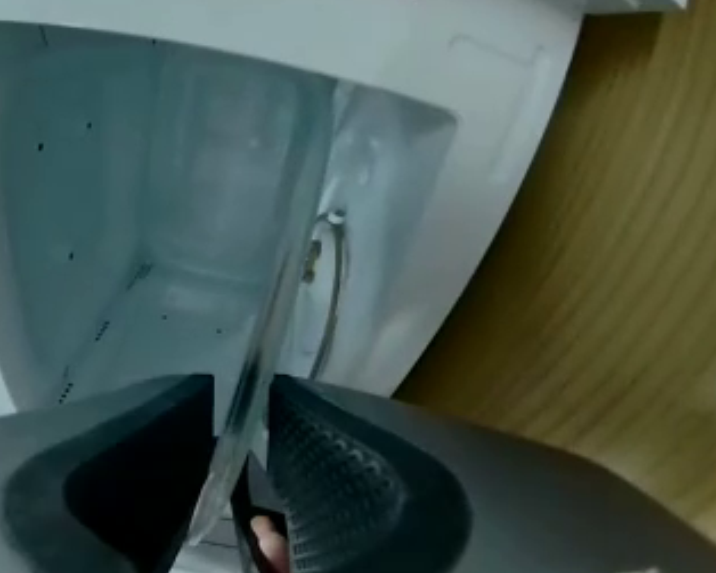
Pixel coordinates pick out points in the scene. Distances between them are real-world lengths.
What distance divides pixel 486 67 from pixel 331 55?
41 mm

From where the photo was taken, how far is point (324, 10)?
65mm

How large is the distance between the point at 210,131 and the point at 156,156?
2.48 inches

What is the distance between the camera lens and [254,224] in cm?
34.7

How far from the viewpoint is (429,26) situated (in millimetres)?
71

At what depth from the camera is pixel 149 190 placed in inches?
11.67

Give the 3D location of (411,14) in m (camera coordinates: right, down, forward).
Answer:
(0.017, -0.062, 0.069)

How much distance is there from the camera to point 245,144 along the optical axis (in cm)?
29.5

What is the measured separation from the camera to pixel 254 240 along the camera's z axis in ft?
1.175

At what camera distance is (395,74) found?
7.7 cm

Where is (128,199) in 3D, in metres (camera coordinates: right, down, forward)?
(-0.215, -0.078, 0.270)

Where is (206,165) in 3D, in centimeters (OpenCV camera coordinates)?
(-14.4, -11.6, 29.7)

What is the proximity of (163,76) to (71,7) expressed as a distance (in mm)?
239

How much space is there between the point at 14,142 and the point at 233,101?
0.670ft

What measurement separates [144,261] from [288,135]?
0.711ft

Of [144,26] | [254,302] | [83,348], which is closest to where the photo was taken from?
[144,26]

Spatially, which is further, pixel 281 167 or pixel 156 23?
pixel 281 167

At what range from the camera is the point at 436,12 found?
0.227 ft

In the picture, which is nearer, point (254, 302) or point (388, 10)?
point (388, 10)

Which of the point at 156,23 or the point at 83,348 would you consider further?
the point at 83,348

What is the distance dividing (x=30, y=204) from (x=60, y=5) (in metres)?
0.139

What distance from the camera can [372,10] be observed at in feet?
0.218

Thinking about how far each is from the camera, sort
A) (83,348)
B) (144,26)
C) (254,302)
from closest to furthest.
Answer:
(144,26) < (83,348) < (254,302)
